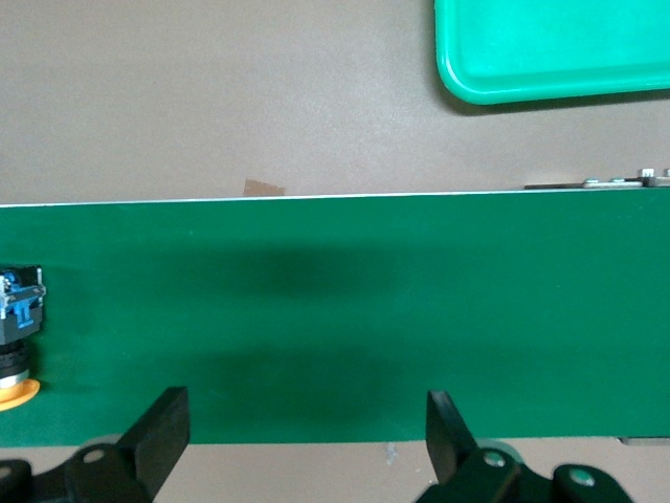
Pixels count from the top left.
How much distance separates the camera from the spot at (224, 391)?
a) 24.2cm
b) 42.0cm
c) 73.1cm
a
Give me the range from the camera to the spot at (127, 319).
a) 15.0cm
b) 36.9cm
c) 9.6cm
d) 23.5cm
d
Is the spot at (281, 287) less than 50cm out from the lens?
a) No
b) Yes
b
